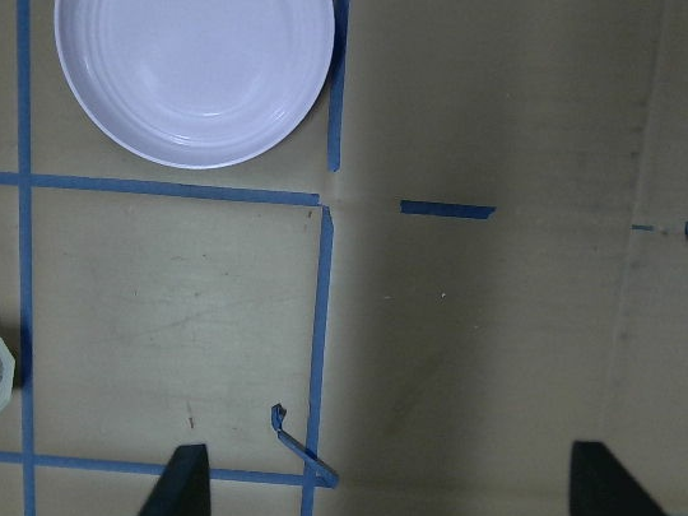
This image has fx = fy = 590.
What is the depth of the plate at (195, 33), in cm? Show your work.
True span ≈ 19.7 cm
Opposite edges: (57, 48), (331, 48)
Span in pixels = 331 − 57 = 274 px
Distance from the camera = focal length × true span ÷ span in pixels = 590 × 19.7 ÷ 274 = 42.4 cm
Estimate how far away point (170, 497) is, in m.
0.119
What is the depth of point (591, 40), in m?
0.441
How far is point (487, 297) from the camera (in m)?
0.474
